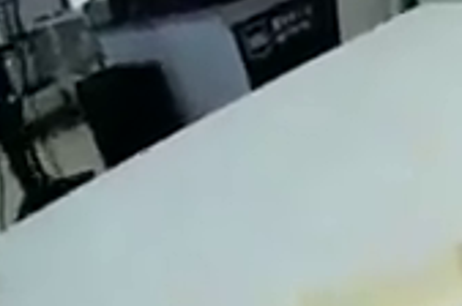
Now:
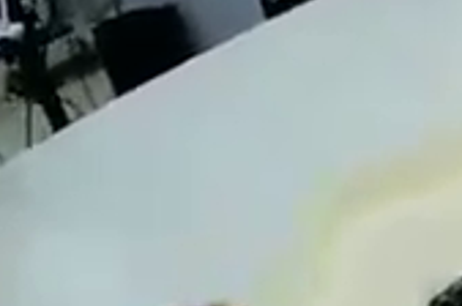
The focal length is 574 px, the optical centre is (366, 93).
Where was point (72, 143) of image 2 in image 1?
[46, 228]
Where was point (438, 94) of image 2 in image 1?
[413, 193]
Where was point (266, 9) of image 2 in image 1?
[248, 70]
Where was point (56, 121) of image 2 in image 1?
[30, 190]
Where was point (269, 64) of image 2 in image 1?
[248, 144]
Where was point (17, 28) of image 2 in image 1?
out of view
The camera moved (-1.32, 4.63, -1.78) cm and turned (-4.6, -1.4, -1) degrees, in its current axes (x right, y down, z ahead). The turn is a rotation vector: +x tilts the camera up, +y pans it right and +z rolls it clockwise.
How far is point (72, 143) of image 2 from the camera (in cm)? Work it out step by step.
In image 1: (46, 228)
Lens distortion: too large to triangulate
Depth by eye ≈ 59.6 cm
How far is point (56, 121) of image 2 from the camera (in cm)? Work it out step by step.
In image 1: (30, 190)
Lens distortion: too large to triangulate
Depth by eye ≈ 87.0 cm
